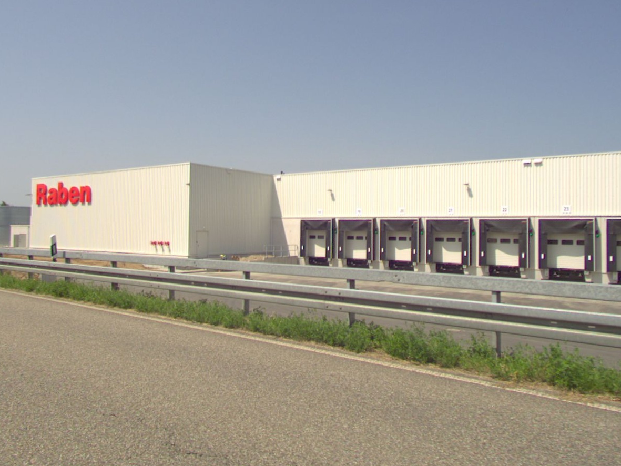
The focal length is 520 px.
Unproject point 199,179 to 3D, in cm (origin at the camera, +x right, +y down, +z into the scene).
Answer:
(-925, -429, 4288)

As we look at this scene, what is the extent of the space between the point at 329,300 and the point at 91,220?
32878 mm

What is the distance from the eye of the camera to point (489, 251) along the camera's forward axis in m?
40.0

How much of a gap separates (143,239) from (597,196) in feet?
114

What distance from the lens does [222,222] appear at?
45293mm

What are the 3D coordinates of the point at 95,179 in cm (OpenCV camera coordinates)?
(-2066, -499, 4902)

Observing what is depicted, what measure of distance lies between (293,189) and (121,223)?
16.1 m

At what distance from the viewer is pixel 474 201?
40.4 meters

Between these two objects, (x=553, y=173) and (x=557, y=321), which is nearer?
(x=557, y=321)

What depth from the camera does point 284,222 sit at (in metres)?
50.0

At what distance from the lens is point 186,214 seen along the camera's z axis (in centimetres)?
4200

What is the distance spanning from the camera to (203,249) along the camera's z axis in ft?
142

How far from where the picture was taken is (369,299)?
25.9 metres

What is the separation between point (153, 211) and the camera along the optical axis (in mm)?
44325

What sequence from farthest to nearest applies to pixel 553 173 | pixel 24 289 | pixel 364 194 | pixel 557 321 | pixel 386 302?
1. pixel 364 194
2. pixel 553 173
3. pixel 386 302
4. pixel 557 321
5. pixel 24 289

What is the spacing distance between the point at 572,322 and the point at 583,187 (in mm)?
20142

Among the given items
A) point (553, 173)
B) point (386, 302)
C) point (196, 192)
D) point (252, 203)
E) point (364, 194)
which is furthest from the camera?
point (252, 203)

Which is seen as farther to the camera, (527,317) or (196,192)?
(196,192)

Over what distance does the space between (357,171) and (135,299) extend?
26147 mm

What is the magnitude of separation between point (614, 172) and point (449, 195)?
1084cm

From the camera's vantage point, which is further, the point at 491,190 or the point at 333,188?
the point at 333,188

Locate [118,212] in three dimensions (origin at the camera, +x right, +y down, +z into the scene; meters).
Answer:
(-17.59, -1.84, 46.95)

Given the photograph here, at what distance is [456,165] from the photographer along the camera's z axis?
41.1m
